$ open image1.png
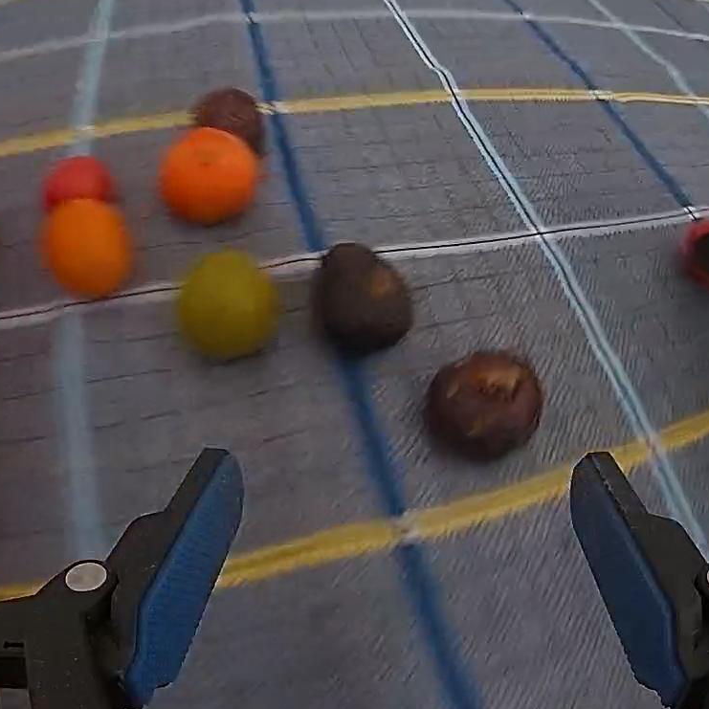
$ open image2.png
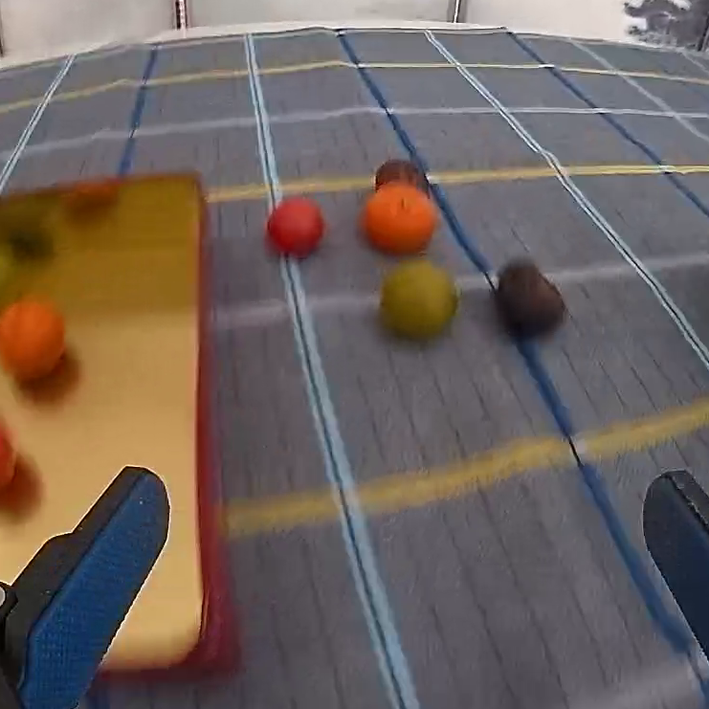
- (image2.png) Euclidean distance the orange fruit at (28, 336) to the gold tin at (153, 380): 6.4 cm
